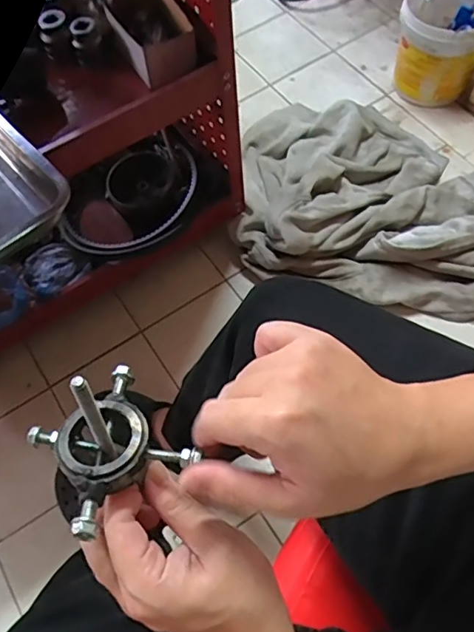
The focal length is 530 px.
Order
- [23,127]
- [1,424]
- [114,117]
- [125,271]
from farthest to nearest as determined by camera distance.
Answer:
[125,271], [1,424], [23,127], [114,117]

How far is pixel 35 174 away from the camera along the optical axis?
2.075ft

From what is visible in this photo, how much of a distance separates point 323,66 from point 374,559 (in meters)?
1.12

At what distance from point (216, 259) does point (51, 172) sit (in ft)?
1.59

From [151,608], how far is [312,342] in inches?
6.14

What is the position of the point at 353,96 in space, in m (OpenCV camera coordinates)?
(0.257, -0.484, 1.192)

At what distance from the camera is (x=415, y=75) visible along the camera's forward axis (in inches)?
44.32

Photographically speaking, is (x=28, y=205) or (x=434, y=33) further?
(x=434, y=33)

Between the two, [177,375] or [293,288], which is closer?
[293,288]

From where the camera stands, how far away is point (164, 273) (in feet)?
3.39

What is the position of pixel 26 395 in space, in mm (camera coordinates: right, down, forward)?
(-383, 146, 955)

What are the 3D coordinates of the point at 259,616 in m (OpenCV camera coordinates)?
(0.012, 0.157, 0.277)

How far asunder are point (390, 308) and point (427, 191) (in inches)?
9.74

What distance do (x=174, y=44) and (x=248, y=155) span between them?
0.39m

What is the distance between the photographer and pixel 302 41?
1.25 m

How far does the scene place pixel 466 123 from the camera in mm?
1179

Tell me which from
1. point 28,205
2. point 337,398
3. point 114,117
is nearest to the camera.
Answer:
point 337,398

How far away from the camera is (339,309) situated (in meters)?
0.47

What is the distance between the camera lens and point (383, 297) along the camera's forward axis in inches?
38.53

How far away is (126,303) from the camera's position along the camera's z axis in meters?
1.01

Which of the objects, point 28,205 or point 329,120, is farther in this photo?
point 329,120

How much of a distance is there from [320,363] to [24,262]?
0.79 meters

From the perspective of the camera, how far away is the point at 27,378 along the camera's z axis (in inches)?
38.14
